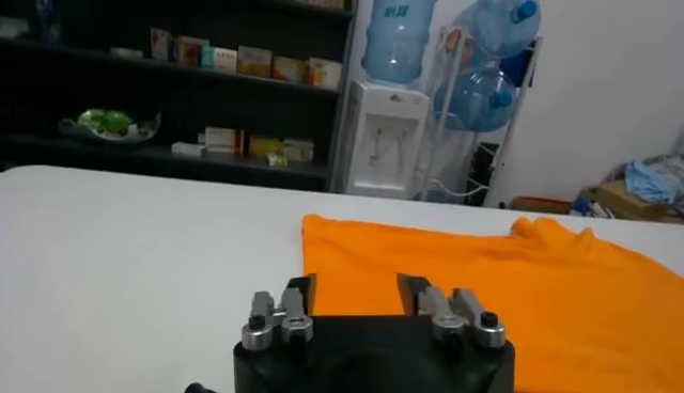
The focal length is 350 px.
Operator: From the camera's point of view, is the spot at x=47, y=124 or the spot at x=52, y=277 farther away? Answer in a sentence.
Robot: The spot at x=47, y=124 is further.
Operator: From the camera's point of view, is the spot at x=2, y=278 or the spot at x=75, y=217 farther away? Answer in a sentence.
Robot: The spot at x=75, y=217 is further.
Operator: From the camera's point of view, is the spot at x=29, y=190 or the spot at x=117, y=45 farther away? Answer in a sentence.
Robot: The spot at x=117, y=45 is further.
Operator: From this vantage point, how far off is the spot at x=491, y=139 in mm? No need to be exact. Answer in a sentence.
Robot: I'd say 1938 mm.
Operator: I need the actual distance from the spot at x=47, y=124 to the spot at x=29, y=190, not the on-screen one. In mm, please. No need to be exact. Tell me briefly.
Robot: Close to 1414 mm.
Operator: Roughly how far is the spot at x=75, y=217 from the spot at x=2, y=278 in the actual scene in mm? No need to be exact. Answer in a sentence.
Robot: They're about 109 mm apart.
